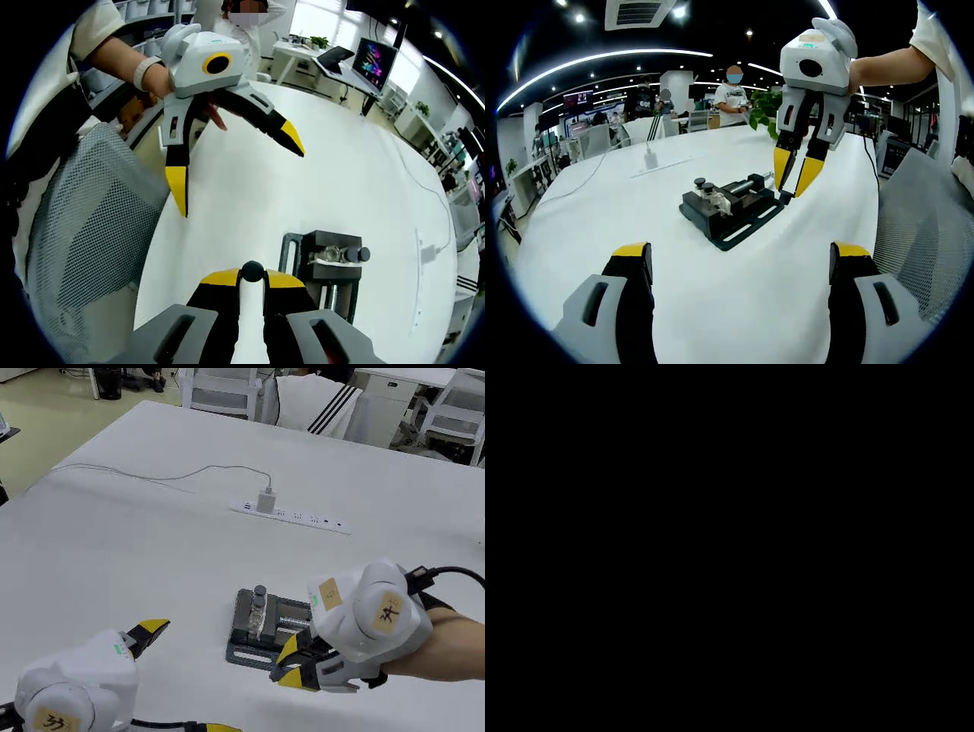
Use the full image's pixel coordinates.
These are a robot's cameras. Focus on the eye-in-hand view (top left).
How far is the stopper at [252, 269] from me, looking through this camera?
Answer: 116 mm
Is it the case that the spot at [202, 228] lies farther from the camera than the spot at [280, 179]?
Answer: no
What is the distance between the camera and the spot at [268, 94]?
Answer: 422 mm
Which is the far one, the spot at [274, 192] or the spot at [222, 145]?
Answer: the spot at [222, 145]
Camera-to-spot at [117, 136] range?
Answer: 147 mm
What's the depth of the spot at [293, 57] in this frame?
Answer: 1315 mm
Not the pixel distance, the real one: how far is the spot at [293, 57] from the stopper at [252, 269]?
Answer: 2060 mm
